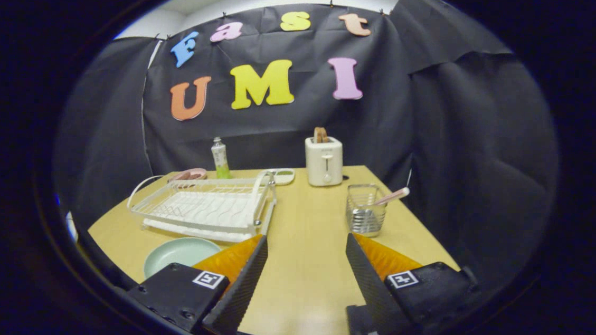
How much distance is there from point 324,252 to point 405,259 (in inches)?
8.70

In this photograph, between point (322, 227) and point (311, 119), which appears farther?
point (311, 119)

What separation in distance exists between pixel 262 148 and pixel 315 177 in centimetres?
42.5

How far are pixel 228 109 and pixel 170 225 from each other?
73.5cm

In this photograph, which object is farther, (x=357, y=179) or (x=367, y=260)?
(x=357, y=179)

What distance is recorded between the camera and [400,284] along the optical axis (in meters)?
0.051

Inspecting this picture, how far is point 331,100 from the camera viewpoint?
2.678 feet

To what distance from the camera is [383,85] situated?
0.766 m

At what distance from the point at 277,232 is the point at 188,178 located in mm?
636

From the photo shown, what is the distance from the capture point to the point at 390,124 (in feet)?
2.724

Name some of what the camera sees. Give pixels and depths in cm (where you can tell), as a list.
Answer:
- green-and-white tube (220,159): 66.8 cm
- plate (178,252)
- wooden table (304,272): 22.4 cm
- dish rack (204,206): 44.9 cm
- spoon (391,196): 27.5 cm
- basket (365,211): 29.4 cm

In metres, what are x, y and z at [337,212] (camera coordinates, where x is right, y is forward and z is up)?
(0.102, 0.421, -0.136)

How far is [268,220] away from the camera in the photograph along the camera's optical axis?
387 mm

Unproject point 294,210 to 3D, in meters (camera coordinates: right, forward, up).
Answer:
(-0.011, 0.447, -0.132)

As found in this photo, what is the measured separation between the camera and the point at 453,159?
1.700 feet

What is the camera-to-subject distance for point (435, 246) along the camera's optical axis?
22.1 centimetres

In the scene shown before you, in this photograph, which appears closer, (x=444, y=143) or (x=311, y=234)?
(x=311, y=234)

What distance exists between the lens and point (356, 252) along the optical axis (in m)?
0.108
